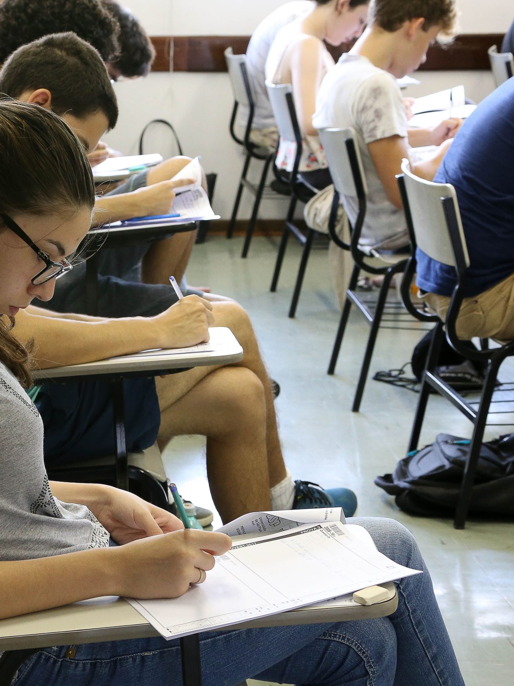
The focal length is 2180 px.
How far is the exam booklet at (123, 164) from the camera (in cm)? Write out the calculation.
Opposite edges: (92, 171), (160, 155)
True size ≈ 14.7 cm
Apparent size = sqrt((160 - 92)^2 + (171 - 155)^2) = 70 px
Depth = focal length * true size / apparent size = 2180 * 14.7 / 70 = 457.8 cm
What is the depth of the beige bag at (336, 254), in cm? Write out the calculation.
Opposite edges: (307, 201), (344, 301)
True size ≈ 28.0 cm
Apparent size = sqrt((344 - 307)^2 + (301 - 201)^2) = 107 px
Depth = focal length * true size / apparent size = 2180 * 28.0 / 107 = 570.5 cm
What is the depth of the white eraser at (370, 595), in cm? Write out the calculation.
Opposite edges: (353, 600), (393, 590)
True size ≈ 5.7 cm
Apparent size = sqrt((393 - 353)^2 + (600 - 590)^2) = 41 px
Depth = focal length * true size / apparent size = 2180 * 5.7 / 41 = 303.1 cm
